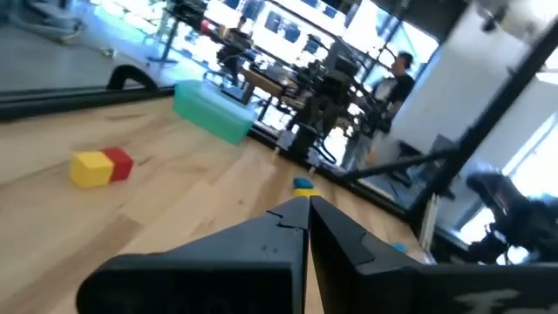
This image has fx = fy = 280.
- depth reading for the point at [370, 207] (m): 0.75
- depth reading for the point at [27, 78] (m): 2.15
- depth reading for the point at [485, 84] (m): 4.02
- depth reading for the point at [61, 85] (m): 2.33
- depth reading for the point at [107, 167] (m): 0.33
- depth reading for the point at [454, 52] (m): 3.98
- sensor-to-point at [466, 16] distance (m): 3.85
